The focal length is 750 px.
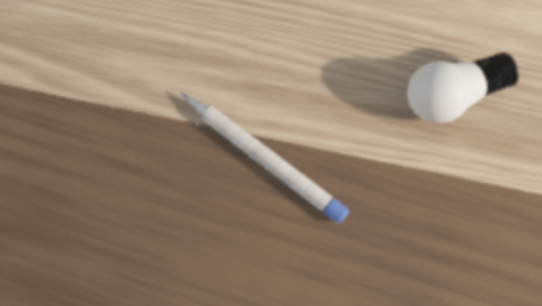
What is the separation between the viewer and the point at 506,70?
0.343 metres

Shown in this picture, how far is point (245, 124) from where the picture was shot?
347mm

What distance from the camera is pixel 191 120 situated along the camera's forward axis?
34.5cm

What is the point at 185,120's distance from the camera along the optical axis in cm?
34.5

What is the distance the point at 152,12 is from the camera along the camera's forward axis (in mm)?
361

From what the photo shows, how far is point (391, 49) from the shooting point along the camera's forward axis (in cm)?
36.6

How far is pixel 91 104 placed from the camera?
344 millimetres

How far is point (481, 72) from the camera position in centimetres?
34.1

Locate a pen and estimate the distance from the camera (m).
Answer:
(270, 160), 0.334 m

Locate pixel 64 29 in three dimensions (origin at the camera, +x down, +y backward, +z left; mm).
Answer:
(-60, -354, 100)

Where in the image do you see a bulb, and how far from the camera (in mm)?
[458,85], 333 mm
